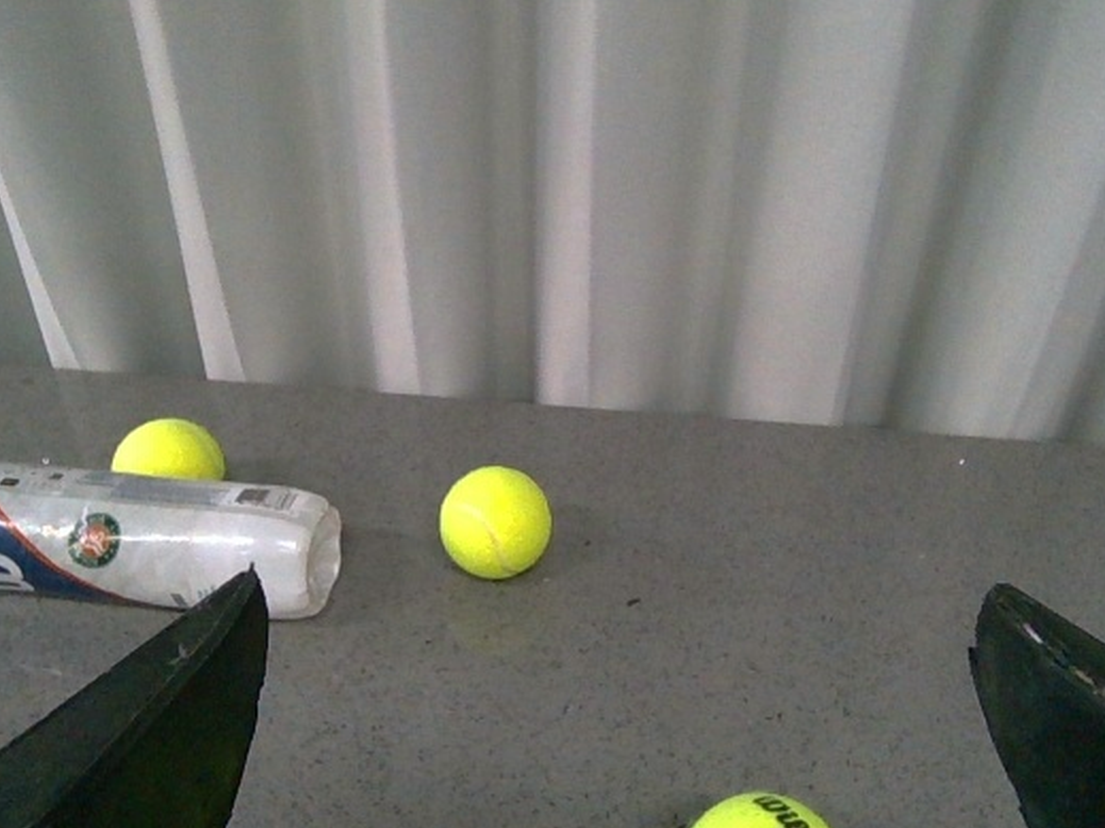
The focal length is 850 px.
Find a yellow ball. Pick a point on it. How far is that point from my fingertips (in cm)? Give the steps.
Where the fingertips would meet: at (604, 603), depth: about 10.0 cm
Yellow ball: at (497, 514), depth: about 50.4 cm
Forward = object depth - fingertip depth = 50.4 - 10.0 = 40.4 cm
Right of the fingertips: about -3.2 cm
Down from the fingertips: about 3.8 cm
Distance = sqrt(forward^2 + right^2 + down^2) = sqrt(40.4^2 + (-3.2)^2 + 3.8^2) = 40.7 cm
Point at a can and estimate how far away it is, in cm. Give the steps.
Location: (47, 531)
Edge pixels: (131, 602), (143, 477)
Apparent size = sqrt((143 - 131)^2 + (602 - 477)^2) = 126 px
Real size: about 7.2 cm
Distance = focal length * real size / apparent size = 850 * 7.2 / 126 = 48.6 cm
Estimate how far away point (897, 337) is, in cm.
69.9
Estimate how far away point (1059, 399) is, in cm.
68.7
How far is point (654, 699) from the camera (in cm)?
45.0
